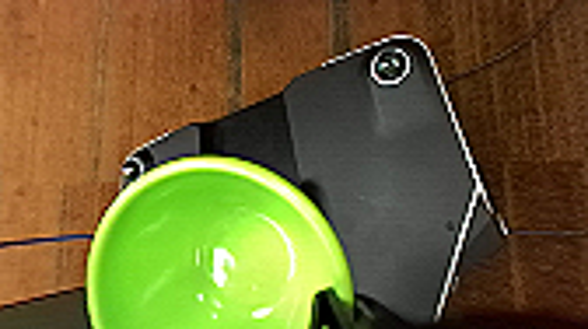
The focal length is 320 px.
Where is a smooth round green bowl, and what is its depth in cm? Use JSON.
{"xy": [218, 253], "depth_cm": 16.2}
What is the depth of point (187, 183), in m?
0.144
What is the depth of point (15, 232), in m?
1.206
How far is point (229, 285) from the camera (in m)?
0.159
